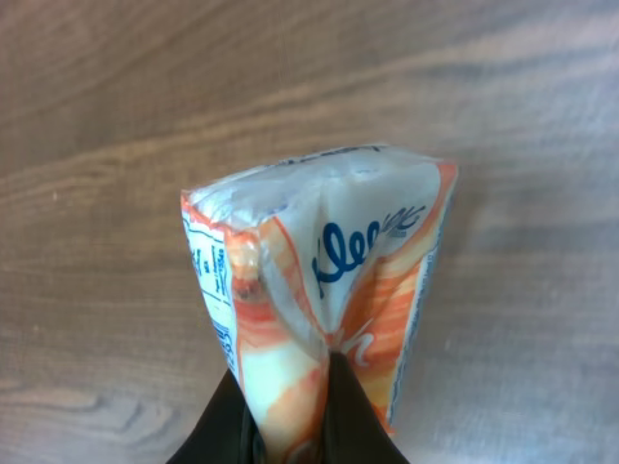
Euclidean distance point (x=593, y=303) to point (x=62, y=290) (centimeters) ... 30.4
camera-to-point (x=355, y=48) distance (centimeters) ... 18.3
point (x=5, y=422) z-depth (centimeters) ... 32.8
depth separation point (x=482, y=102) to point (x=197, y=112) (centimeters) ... 5.9
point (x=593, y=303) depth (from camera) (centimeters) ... 15.3
